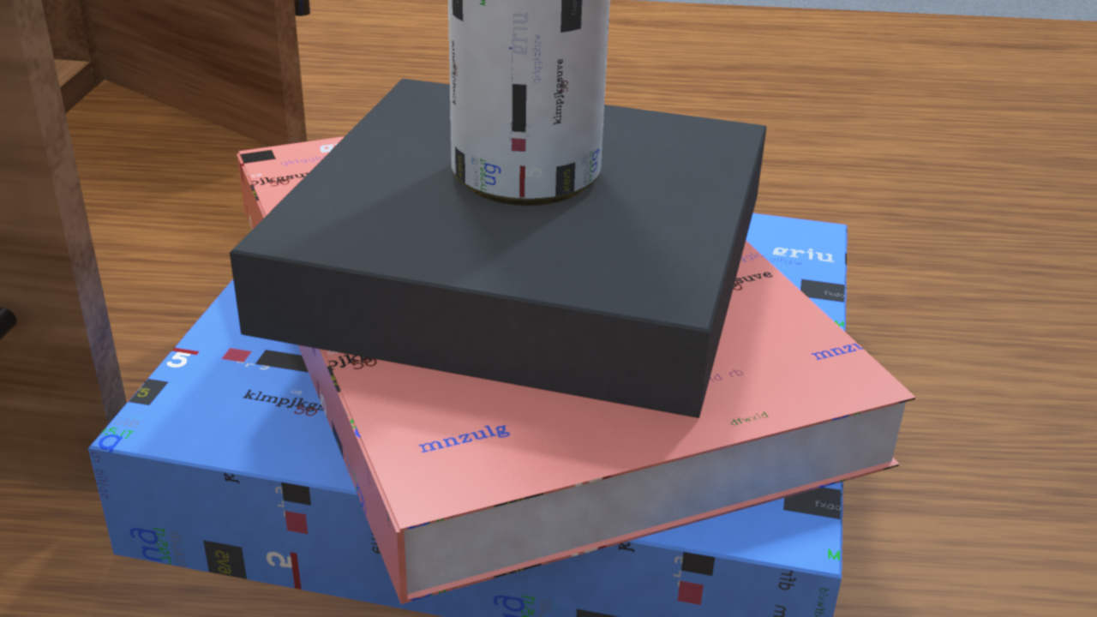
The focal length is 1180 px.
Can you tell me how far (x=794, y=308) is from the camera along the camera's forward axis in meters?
0.42

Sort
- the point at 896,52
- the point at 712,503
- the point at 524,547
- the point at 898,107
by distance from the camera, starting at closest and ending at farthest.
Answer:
the point at 524,547 < the point at 712,503 < the point at 898,107 < the point at 896,52

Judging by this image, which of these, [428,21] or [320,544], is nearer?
[320,544]

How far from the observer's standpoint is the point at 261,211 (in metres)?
0.47

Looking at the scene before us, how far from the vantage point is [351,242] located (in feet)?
1.25

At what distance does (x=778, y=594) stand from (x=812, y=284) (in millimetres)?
165

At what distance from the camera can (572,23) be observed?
0.37 metres

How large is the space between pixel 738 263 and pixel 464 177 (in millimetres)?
104

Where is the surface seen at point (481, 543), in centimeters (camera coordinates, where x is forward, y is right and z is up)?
(33.6, -1.9, -6.7)

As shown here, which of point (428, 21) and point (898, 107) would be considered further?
point (428, 21)

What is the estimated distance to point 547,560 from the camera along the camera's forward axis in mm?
348

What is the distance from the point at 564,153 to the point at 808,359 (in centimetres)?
10.5

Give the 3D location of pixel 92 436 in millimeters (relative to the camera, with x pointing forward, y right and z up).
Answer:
(422, -163, -46)

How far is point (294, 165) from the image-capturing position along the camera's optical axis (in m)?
0.50

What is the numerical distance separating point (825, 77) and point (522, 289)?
51.1 cm

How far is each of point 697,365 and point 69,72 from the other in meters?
0.54

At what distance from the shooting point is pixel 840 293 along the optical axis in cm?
47.9

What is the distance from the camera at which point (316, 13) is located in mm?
888

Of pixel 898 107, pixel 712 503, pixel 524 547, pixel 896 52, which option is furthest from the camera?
pixel 896 52

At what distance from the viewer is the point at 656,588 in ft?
1.20

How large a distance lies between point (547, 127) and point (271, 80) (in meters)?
0.32

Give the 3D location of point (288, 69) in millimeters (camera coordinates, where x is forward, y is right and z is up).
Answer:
(657, -144, 132)
